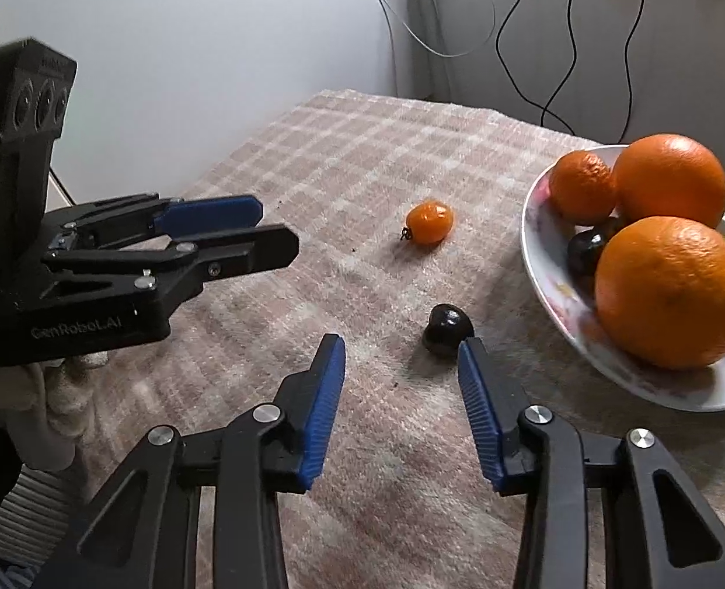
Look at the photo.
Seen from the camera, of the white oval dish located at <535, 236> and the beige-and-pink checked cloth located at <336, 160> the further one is the beige-and-pink checked cloth.
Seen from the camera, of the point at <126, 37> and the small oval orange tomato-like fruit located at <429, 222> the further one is the point at <126, 37>.
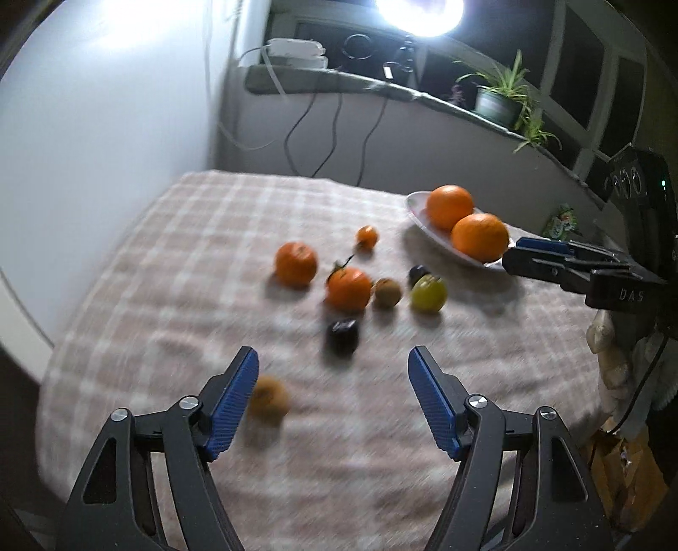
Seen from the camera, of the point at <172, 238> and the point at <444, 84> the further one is the point at <444, 84>.
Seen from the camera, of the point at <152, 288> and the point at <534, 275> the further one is the point at <152, 288>.
